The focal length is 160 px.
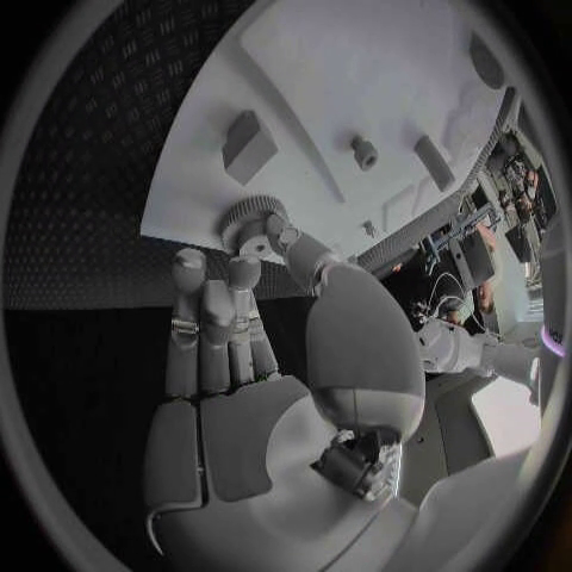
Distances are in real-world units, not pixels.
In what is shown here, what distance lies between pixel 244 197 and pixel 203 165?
0.038 m

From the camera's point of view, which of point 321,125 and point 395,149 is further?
point 395,149

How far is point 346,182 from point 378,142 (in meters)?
0.036

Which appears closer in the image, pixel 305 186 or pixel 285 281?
pixel 305 186

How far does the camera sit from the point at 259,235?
0.116m

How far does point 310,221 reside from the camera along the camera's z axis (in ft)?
0.533

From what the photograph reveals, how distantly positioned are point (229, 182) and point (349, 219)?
0.513ft

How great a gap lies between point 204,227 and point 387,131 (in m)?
0.142

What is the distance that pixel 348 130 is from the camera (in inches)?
2.70

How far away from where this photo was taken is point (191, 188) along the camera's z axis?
8.2 cm

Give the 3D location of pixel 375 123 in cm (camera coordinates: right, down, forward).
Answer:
(5.6, -7.6, 6.6)

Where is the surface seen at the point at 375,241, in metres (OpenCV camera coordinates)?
(0.210, -0.077, 0.314)

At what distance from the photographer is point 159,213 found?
0.084m

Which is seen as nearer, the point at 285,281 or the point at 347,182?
the point at 347,182

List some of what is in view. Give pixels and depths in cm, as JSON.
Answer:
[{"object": "gear", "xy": [246, 224], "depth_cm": 11.5}]

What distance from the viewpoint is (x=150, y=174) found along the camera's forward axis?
65 millimetres

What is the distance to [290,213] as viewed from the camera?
0.142m

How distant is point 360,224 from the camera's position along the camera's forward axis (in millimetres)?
212
